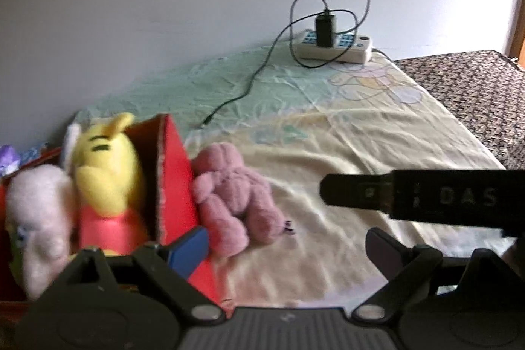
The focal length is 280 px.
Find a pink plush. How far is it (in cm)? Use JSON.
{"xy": [235, 197], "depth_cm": 30.2}
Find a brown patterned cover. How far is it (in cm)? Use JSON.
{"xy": [487, 92], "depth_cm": 69.2}
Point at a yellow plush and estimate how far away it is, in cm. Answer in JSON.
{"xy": [105, 175], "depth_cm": 18.2}
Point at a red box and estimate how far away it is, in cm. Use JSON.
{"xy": [176, 183], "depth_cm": 24.0}
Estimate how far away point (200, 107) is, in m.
0.503
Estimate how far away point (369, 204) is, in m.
0.139
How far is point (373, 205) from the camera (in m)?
0.138
